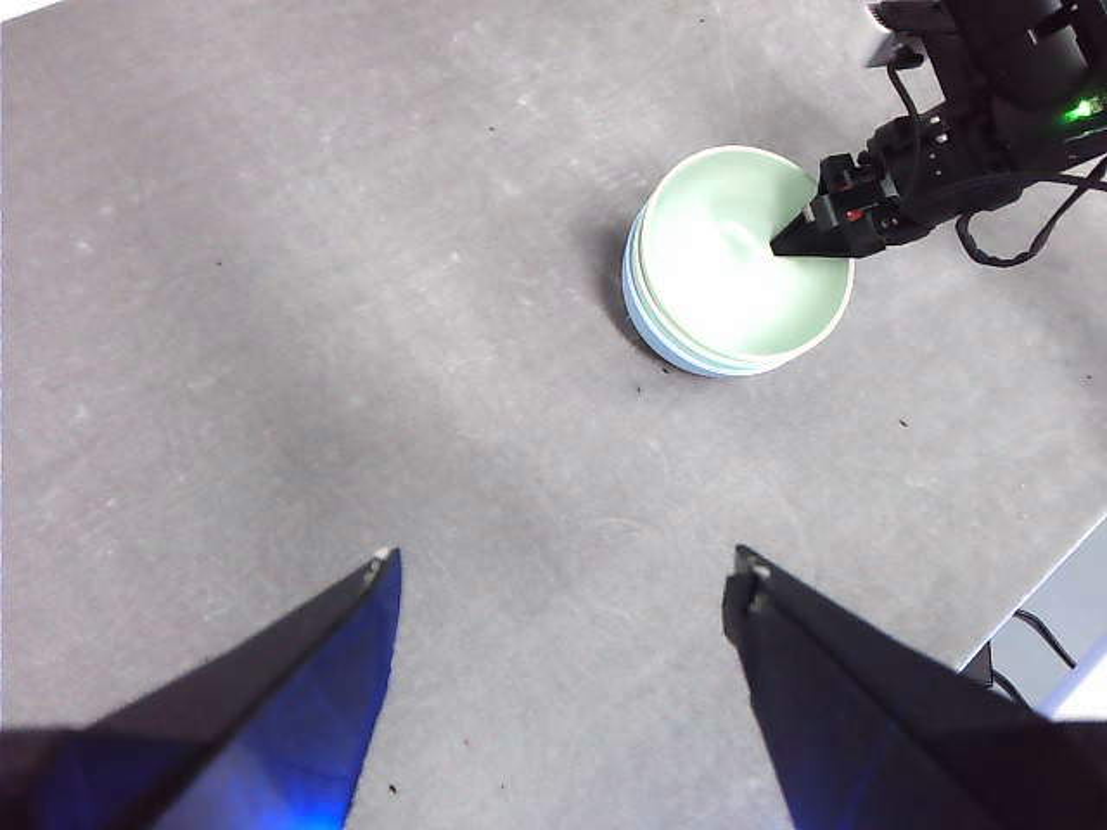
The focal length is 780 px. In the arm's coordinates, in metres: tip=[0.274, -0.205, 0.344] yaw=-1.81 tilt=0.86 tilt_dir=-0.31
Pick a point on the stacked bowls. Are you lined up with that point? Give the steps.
Stacked bowls: at (735, 260)
Spot straight below the gripper: (517, 760)
Error right in the picture: about 0.140 m
Error up in the picture: about 0.311 m
Picture right, in the arm's axes = (cos(yaw), sin(yaw)) = (cos(-1.81), sin(-1.81)) = (-0.237, -0.972)
Picture up, in the arm's axes = (-sin(yaw), cos(yaw)) = (0.972, -0.237)
Move = error right * picture right + error up * picture up = 0.140 * (-0.237, -0.972) + 0.311 * (0.972, -0.237) = (0.269, -0.210) m
Goal = tip + move = (0.274, -0.205) + (0.269, -0.210) = (0.543, -0.415) m
Distance to move = sqrt(0.269^2 + (-0.210)^2) = 0.341 m
Lined up (within 0.02 m)? 0.341 >= 0.02, so no
